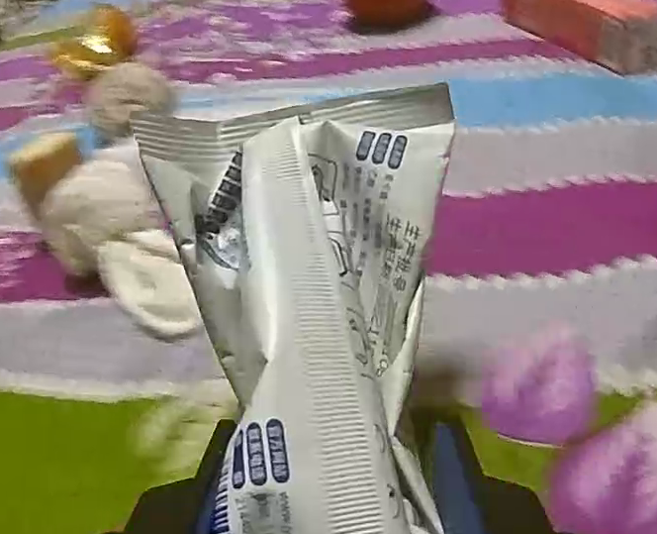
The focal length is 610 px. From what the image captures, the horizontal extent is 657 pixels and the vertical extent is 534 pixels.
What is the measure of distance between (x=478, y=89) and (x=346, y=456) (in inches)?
10.03

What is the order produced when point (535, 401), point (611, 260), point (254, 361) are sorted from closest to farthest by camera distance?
point (254, 361), point (535, 401), point (611, 260)

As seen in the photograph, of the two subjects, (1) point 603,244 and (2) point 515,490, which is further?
(1) point 603,244

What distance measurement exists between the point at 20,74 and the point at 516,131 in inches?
17.91

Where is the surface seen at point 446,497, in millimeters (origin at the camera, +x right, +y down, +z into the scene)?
(19, 37, 92)

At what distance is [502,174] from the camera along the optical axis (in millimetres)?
233

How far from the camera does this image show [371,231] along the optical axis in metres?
0.12

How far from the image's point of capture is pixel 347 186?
0.12 m

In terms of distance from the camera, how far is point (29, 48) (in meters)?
0.57

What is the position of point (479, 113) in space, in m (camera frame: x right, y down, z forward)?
(0.072, -0.074, 0.280)

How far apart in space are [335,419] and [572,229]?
135 millimetres

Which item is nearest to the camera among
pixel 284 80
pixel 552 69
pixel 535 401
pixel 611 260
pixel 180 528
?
pixel 180 528

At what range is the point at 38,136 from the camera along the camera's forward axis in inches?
14.38

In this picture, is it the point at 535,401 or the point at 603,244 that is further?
the point at 603,244

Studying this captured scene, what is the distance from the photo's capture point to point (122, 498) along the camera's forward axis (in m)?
0.14

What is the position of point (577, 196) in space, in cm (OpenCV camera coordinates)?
(9.2, -2.6, 21.1)

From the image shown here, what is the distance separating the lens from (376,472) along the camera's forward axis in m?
0.09

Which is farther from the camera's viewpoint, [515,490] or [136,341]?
[136,341]

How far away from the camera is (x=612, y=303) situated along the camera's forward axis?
0.532 ft

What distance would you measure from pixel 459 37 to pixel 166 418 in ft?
1.02

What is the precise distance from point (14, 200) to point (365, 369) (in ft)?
0.89

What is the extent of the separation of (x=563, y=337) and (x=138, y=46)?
1.425ft

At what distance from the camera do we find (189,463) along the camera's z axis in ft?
0.49
